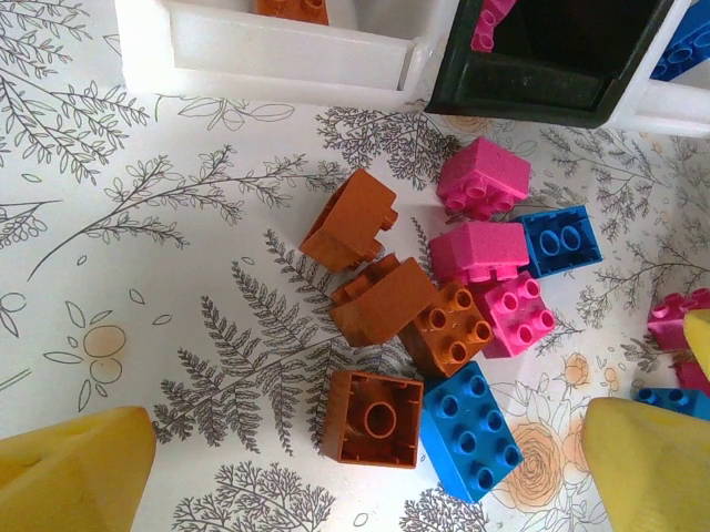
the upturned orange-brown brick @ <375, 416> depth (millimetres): 165
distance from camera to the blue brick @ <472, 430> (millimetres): 176
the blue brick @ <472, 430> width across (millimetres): 36
